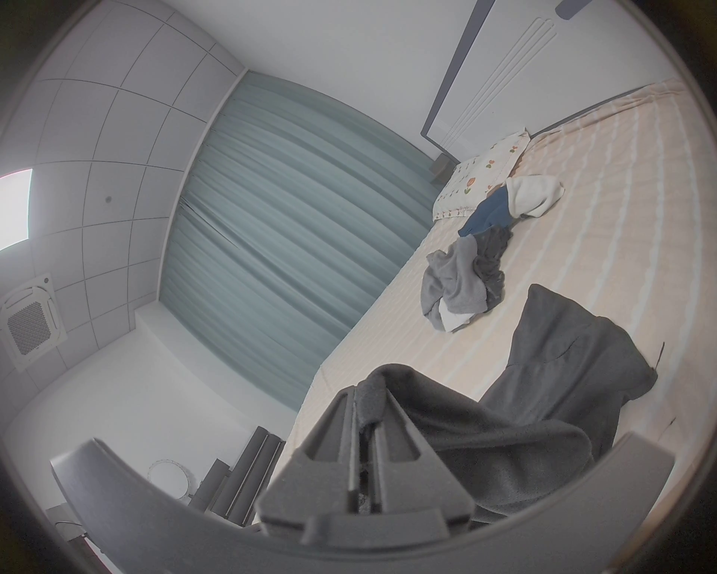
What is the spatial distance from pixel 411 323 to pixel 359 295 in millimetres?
1144

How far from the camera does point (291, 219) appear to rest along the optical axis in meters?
1.671

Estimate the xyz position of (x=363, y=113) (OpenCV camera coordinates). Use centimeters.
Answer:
(5.5, -148.7, 131.5)

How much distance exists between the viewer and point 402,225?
5.205 ft

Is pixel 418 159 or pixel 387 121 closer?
pixel 387 121

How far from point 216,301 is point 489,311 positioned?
8.597ft

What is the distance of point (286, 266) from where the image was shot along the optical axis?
180.7 centimetres

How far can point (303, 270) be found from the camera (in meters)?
1.798

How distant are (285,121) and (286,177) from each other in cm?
57.5

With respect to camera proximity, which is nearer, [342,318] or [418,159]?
[418,159]

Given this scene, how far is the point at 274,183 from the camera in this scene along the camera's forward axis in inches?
62.43

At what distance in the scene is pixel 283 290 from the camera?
6.181ft

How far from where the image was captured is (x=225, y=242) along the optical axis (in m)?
1.808

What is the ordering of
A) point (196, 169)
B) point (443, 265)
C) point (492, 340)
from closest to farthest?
1. point (492, 340)
2. point (443, 265)
3. point (196, 169)

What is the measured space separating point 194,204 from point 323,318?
1.998 meters

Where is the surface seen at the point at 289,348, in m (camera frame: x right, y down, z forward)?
(-0.769, 0.698, 2.082)

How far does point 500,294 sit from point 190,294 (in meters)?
3.045

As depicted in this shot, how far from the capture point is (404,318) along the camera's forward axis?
772 mm

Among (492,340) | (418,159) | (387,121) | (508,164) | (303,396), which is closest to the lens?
(492,340)

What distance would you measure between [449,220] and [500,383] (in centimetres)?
98.2

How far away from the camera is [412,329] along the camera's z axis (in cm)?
64.4

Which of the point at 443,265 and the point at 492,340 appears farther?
the point at 443,265

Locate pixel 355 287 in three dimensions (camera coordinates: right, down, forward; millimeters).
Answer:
(-20, 8, 1791)
